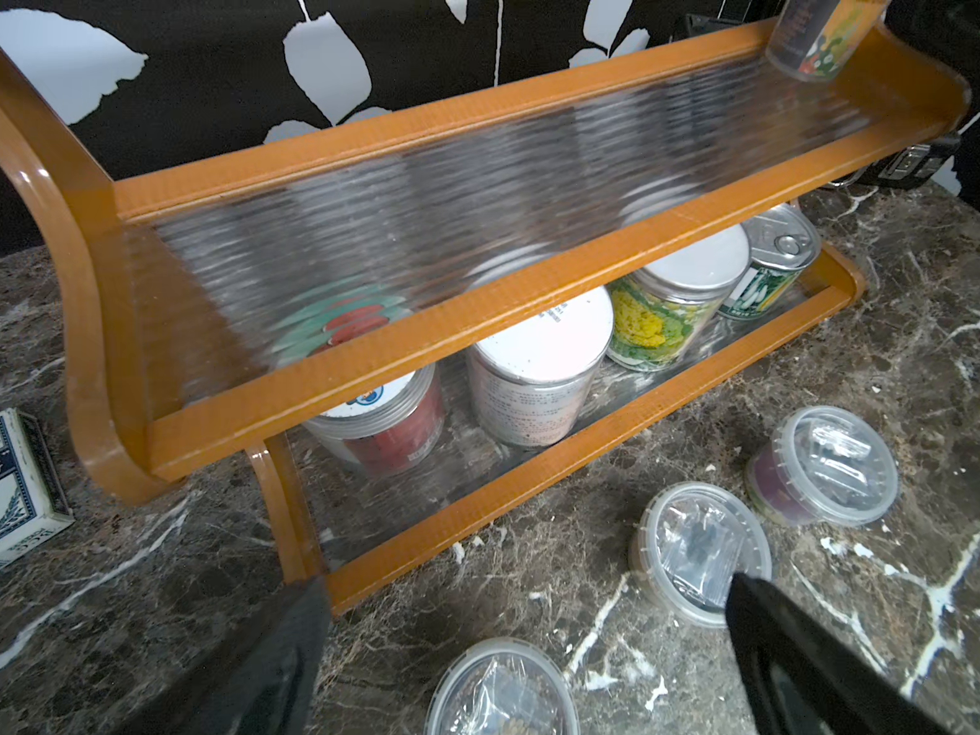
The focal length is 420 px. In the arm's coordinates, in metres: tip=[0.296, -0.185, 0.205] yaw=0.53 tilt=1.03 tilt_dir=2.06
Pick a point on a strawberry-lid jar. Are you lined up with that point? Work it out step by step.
Strawberry-lid jar: at (394, 432)
Spot straight below the gripper: (505, 625)
Error right in the picture ≈ -0.065 m
Error up in the picture ≈ 0.082 m
Picture right, in the arm's axes = (cos(yaw), sin(yaw)) = (cos(0.53), sin(0.53)) = (0.863, 0.506)
Picture up, in the arm's axes = (-sin(yaw), cos(yaw)) = (-0.506, 0.863)
Move = error right · picture right + error up · picture up = -0.065 · (0.863, 0.506) + 0.082 · (-0.506, 0.863) = (-0.098, 0.038) m
Goal = tip + move = (0.296, -0.185) + (-0.098, 0.038) = (0.198, -0.147) m
Length of the move = √((-0.098)² + 0.038²) = 0.105 m
Lined up (within 0.02 m)? 0.105 ≥ 0.02, so no
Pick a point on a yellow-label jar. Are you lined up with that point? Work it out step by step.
Yellow-label jar: at (661, 314)
Spot straight below the gripper: (505, 625)
Error right in the picture ≈ 0.094 m
Error up in the picture ≈ 0.160 m
Picture right, in the arm's axes = (cos(yaw), sin(yaw)) = (cos(0.53), sin(0.53)) = (0.863, 0.506)
Picture up, in the arm's axes = (-sin(yaw), cos(yaw)) = (-0.506, 0.863)
Move = error right · picture right + error up · picture up = 0.094 · (0.863, 0.506) + 0.160 · (-0.506, 0.863) = (0.000, 0.186) m
Goal = tip + move = (0.296, -0.185) + (0.000, 0.186) = (0.296, 0.001) m
Length of the move = √(0.000² + 0.186²) = 0.186 m
Lined up (within 0.02 m)? 0.186 ≥ 0.02, so no
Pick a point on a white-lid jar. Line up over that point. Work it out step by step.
White-lid jar: at (540, 379)
Spot straight below the gripper: (505, 625)
Error right in the picture ≈ 0.012 m
Error up in the picture ≈ 0.097 m
Picture right, in the arm's axes = (cos(yaw), sin(yaw)) = (cos(0.53), sin(0.53)) = (0.863, 0.506)
Picture up, in the arm's axes = (-sin(yaw), cos(yaw)) = (-0.506, 0.863)
Move = error right · picture right + error up · picture up = 0.012 · (0.863, 0.506) + 0.097 · (-0.506, 0.863) = (-0.039, 0.090) m
Goal = tip + move = (0.296, -0.185) + (-0.039, 0.090) = (0.257, -0.095) m
Length of the move = √((-0.039)² + 0.090²) = 0.098 m
Lined up before the move (within 0.02 m)? 0.098 ≥ 0.02, so no
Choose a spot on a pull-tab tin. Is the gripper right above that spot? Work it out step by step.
Pull-tab tin: at (775, 258)
Spot straight below the gripper: (505, 625)
Error right in the picture ≈ 0.196 m
Error up in the picture ≈ 0.221 m
Picture right, in the arm's axes = (cos(yaw), sin(yaw)) = (cos(0.53), sin(0.53)) = (0.863, 0.506)
Picture up, in the arm's axes = (-sin(yaw), cos(yaw)) = (-0.506, 0.863)
Move = error right · picture right + error up · picture up = 0.196 · (0.863, 0.506) + 0.221 · (-0.506, 0.863) = (0.057, 0.290) m
Goal = tip + move = (0.296, -0.185) + (0.057, 0.290) = (0.353, 0.105) m
Length of the move = √(0.057² + 0.290²) = 0.296 m
Lined up (within 0.02 m)? 0.296 ≥ 0.02, so no
